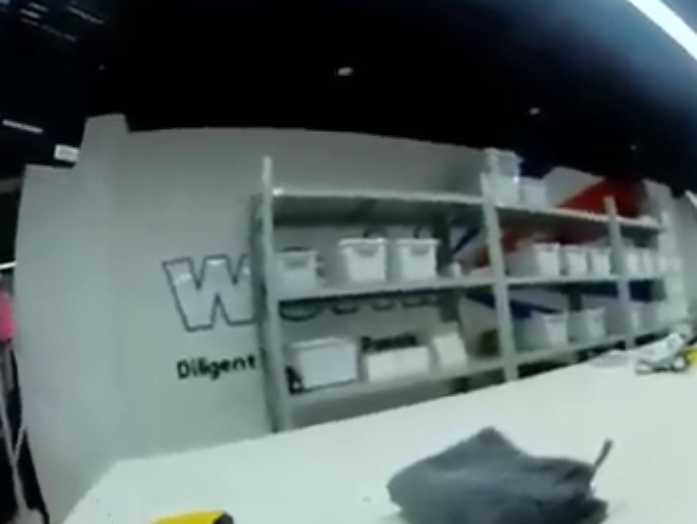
I'd like the distance from the camera to the folded grey towel @ [494, 499]. Reply in plain English.
0.31 metres, roughly.

Who's farther from the camera here, the spot at pixel [220, 457] or the spot at pixel [594, 40]? Reply in plain English.
It would be the spot at pixel [594, 40].

depth of the spot at pixel [200, 441]
Reply in plain English.
2.45 metres.

The spot at pixel [361, 172] vs the spot at pixel [192, 297]: is the first one nearer the camera? Yes or no?
No.

Depth estimate for the spot at pixel [269, 431], please. Reply in plain English.
Around 2.63 metres.

How long would a straight line from the folded grey towel @ [494, 499] to the spot at pixel [220, 457] be? Reply in plain English.
Somewhere around 0.72 metres.

How far away from the viewer does the spot at pixel [331, 383] sit? Reply in plain English.
2.49 metres.

